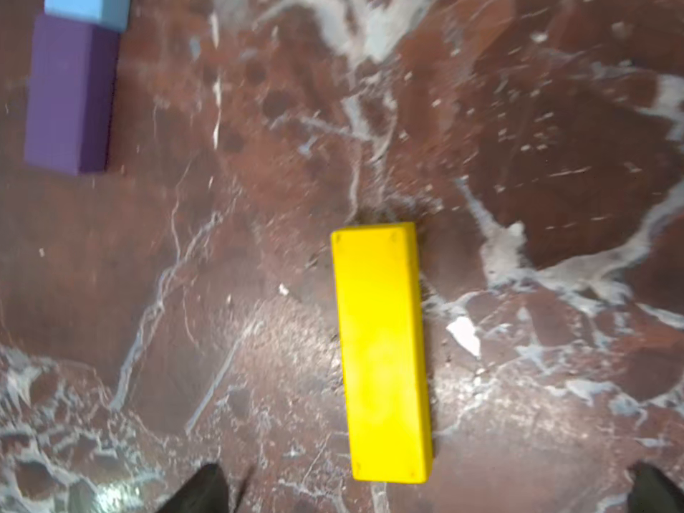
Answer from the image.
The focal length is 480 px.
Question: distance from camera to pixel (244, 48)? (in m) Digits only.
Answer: 0.204

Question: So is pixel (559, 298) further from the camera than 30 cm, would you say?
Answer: no

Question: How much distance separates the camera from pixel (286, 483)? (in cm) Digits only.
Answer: 22.9

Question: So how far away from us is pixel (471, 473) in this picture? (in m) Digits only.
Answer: 0.196

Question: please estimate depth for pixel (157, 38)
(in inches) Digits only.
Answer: 8.6

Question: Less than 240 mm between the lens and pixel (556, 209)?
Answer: yes

